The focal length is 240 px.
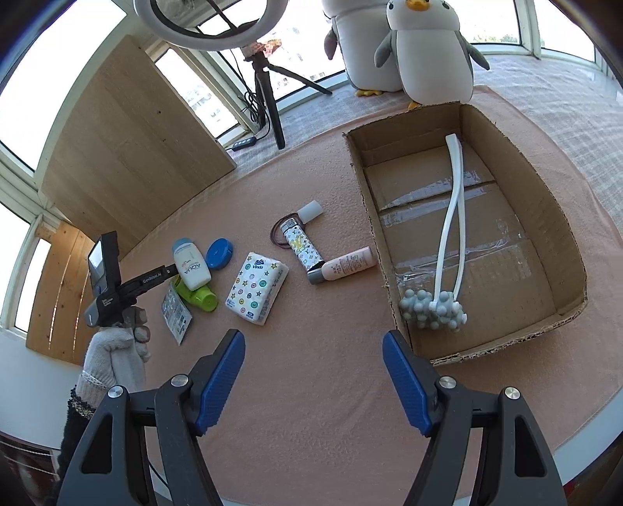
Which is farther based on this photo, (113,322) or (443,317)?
(113,322)

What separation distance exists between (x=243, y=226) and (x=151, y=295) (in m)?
0.268

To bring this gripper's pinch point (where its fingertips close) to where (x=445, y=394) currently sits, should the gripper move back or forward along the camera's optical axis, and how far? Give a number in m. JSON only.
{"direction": "back", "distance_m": 0.065}

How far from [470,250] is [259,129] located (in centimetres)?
49.8

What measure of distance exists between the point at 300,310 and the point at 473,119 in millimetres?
309

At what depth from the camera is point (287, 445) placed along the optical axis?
20.2cm

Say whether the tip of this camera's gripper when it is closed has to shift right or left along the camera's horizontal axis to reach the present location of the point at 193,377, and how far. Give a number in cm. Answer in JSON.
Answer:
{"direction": "left", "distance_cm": 4.5}

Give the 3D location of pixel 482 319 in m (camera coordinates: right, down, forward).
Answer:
(0.149, 0.044, 0.170)

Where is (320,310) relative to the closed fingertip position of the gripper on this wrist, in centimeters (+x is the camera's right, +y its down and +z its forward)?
(0.7, 0.5, 11.9)

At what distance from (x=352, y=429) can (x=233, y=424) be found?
0.146 m

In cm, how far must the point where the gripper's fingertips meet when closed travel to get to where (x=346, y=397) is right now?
11.4

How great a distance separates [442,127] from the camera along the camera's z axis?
230 mm

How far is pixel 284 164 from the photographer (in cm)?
37.7

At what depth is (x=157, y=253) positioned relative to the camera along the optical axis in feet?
1.560

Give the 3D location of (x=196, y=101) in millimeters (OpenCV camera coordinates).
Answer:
(-278, -403, 419)

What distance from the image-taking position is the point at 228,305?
0.271 metres

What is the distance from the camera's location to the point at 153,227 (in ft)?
1.759

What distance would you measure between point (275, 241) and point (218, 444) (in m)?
0.282

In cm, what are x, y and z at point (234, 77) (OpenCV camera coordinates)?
(-16.8, -41.5, 37.2)

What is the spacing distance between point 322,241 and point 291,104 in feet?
1.291

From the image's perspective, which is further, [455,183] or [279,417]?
[279,417]

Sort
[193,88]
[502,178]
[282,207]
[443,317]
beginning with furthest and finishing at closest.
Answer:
1. [193,88]
2. [282,207]
3. [502,178]
4. [443,317]

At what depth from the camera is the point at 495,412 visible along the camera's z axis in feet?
0.176

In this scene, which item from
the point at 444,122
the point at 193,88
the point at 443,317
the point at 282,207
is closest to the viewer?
the point at 443,317

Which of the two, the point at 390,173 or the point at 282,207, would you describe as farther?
the point at 282,207

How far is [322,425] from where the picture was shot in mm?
198

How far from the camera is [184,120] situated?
345 mm
